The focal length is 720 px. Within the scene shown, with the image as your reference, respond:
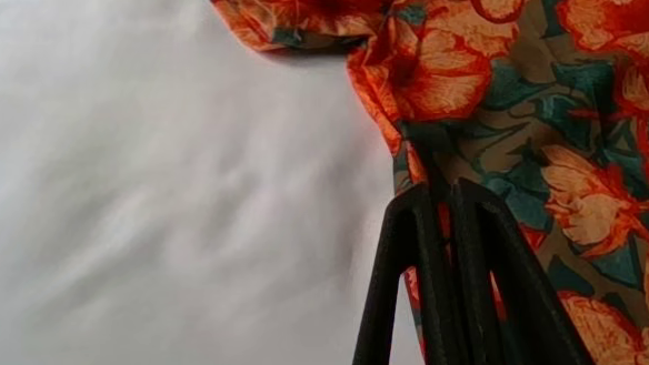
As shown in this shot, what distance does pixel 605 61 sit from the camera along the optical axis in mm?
412

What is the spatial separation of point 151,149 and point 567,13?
0.904ft

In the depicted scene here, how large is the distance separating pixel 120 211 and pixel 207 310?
7.2 cm

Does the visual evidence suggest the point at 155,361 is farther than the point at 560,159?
No

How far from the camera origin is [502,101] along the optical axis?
1.345 ft

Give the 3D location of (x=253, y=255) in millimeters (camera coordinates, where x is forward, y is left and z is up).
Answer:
(329, 31, -34)

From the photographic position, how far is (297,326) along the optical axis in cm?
30.4

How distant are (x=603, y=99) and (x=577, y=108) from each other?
0.024m

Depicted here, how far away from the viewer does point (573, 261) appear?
31.8cm

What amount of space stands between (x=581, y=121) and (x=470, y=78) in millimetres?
69

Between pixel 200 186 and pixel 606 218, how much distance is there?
0.650 feet

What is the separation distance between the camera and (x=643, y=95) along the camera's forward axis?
1.360 ft

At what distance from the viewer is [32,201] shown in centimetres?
35.2

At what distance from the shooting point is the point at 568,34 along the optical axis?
457 millimetres

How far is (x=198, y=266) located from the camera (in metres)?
0.324

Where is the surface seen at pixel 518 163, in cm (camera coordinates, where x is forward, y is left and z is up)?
(35.7, -9.8, 0.9)

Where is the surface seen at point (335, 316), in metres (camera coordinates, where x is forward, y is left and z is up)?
(0.308, -0.005, -0.058)

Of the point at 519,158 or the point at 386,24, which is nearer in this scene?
the point at 519,158

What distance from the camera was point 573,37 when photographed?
0.455 meters

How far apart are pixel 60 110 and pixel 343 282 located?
0.188 meters
